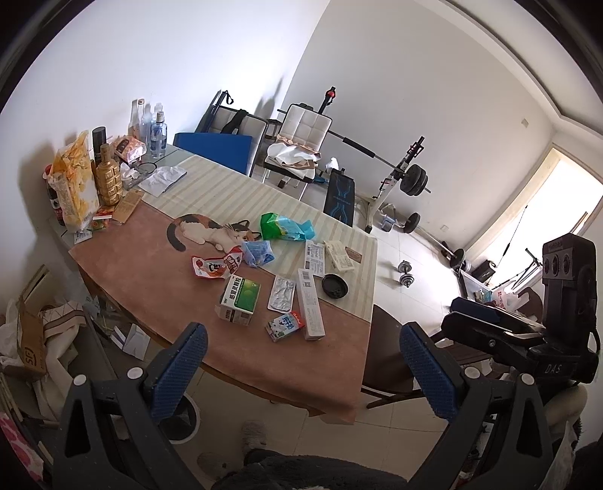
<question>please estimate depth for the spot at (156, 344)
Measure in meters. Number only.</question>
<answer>0.990</answer>
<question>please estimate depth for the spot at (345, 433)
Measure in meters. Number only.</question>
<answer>1.006</answer>
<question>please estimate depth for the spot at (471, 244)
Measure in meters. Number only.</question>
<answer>2.584</answer>
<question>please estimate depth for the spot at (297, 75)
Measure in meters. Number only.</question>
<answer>1.867</answer>
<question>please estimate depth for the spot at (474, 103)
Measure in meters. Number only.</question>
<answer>1.509</answer>
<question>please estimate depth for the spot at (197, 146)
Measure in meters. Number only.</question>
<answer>1.075</answer>
